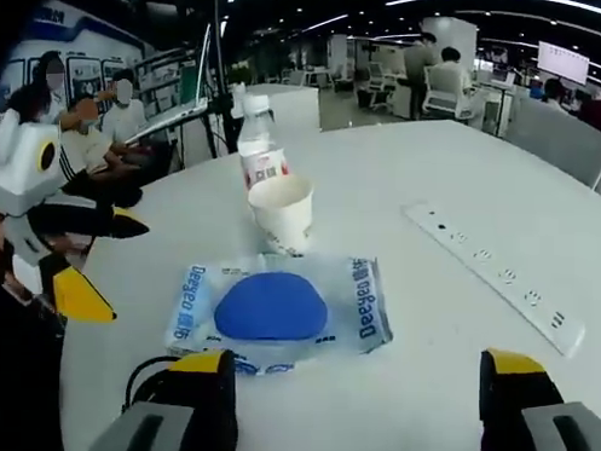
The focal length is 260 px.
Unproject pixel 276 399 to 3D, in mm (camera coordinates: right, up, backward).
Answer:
(-26, -139, -175)

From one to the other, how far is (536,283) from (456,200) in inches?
7.88

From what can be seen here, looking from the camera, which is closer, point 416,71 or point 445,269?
point 445,269

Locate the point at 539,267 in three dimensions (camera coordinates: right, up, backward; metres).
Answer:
(0.305, -0.052, -0.222)

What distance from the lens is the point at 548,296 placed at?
18.5cm

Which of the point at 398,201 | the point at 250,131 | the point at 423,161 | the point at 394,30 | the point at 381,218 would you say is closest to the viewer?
the point at 250,131

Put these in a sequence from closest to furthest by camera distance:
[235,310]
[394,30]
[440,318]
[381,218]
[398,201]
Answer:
[440,318] → [235,310] → [381,218] → [398,201] → [394,30]

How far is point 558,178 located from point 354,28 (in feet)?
19.738

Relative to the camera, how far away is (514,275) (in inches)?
8.86

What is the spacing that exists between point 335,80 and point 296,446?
6121 mm

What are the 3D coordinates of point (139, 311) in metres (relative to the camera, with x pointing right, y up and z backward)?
(-0.212, -0.102, -0.269)

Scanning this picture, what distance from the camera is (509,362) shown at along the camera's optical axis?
6.7 cm

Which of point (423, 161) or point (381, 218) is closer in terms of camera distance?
point (381, 218)

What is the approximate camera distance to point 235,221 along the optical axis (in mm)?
394

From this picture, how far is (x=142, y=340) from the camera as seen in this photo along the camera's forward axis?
23.4cm

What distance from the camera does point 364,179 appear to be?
454 millimetres

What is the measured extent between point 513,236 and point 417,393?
0.904 ft

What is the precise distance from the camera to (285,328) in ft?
0.717

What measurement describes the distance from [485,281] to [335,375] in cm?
19.7

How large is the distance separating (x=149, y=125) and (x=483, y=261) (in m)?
0.916

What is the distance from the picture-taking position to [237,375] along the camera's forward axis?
19.6 cm

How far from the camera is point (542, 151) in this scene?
0.566 m

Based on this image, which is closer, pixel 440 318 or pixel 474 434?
pixel 474 434
